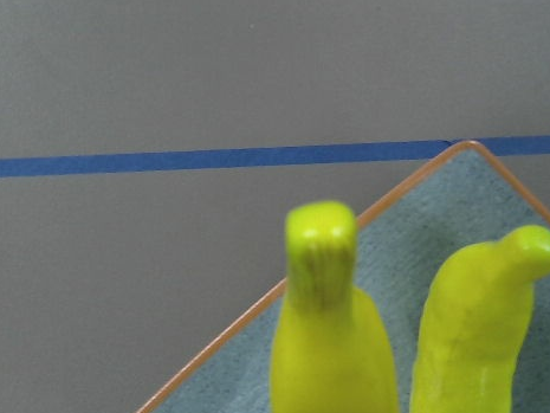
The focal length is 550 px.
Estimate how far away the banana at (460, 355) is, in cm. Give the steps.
Physical size ≈ 3.5 cm
Edges: (418, 346), (515, 367)
Apparent size = √((515 − 418)² + (367 − 346)²) = 99 px
Depth = focal length × physical size ÷ apparent size = 550 × 3.5 ÷ 99 = 19.4 cm
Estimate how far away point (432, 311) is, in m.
0.20
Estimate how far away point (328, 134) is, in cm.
29.1
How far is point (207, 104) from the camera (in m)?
0.30
